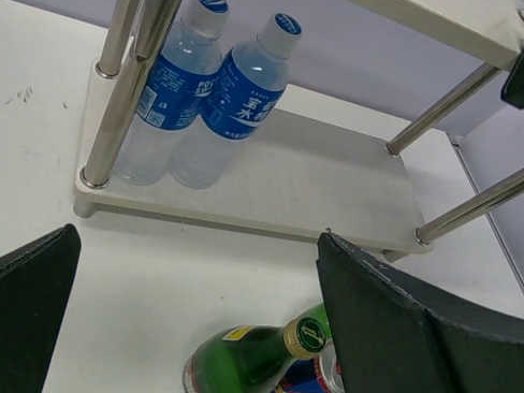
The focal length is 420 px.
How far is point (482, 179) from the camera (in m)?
0.924
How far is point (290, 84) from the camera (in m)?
0.795
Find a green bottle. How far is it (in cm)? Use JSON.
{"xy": [237, 366], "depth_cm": 34.1}
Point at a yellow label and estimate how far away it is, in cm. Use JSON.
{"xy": [234, 334], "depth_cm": 36.2}
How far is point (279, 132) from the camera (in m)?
0.591
